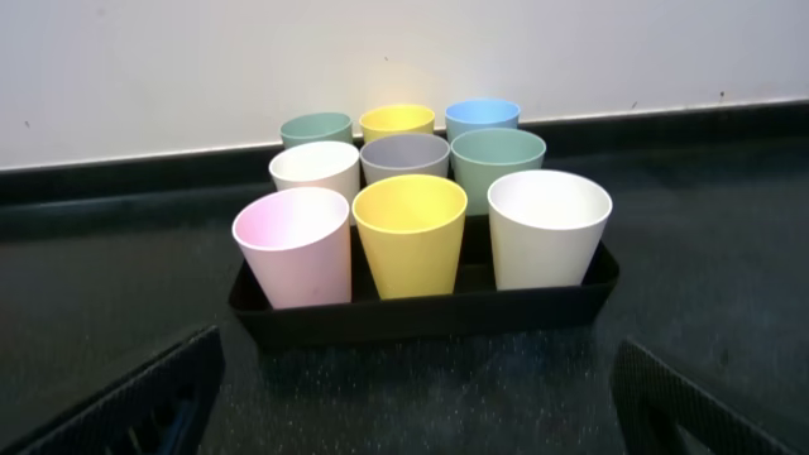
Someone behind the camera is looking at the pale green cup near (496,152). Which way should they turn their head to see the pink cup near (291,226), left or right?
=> Left
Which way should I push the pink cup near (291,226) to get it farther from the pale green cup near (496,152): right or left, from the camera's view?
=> Left
